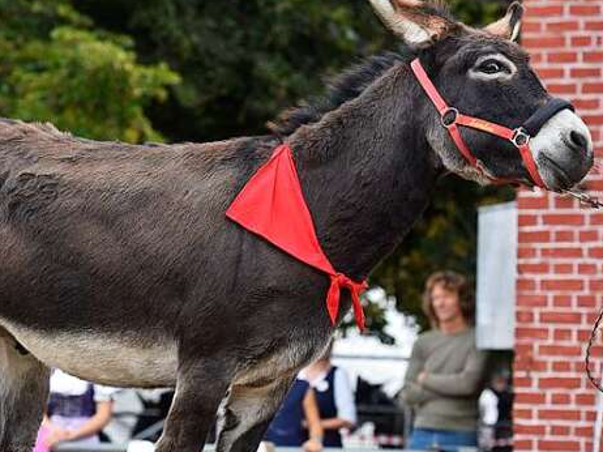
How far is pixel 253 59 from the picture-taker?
22.5 meters

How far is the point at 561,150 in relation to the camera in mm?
6339

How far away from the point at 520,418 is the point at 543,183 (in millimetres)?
7370

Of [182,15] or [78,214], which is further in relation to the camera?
[182,15]

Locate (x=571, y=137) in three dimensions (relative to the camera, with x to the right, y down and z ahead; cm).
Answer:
(81, -26, 634)

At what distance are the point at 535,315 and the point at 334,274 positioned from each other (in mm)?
7149

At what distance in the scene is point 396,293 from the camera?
25123 mm

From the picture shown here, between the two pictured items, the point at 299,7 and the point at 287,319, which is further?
the point at 299,7

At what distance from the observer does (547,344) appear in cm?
1353

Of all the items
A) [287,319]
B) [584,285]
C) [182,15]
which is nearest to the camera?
[287,319]

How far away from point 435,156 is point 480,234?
26.5 ft

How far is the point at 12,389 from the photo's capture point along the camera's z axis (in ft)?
23.1

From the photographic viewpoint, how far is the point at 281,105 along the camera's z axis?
22.5 m

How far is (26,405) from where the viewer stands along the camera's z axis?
7077 millimetres

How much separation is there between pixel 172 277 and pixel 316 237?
47cm

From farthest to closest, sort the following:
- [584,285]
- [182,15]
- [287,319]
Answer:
[182,15] > [584,285] > [287,319]

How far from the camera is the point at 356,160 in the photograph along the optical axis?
6.72m

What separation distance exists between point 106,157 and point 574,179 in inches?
61.7

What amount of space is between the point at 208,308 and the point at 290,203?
0.43 m

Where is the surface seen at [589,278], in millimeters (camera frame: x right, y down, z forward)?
(1838, 338, 13431)

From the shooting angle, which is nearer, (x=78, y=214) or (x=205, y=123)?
(x=78, y=214)

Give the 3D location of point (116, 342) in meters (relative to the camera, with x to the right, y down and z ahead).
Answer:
(-0.59, 0.37, 6.65)

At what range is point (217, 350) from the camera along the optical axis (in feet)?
21.3
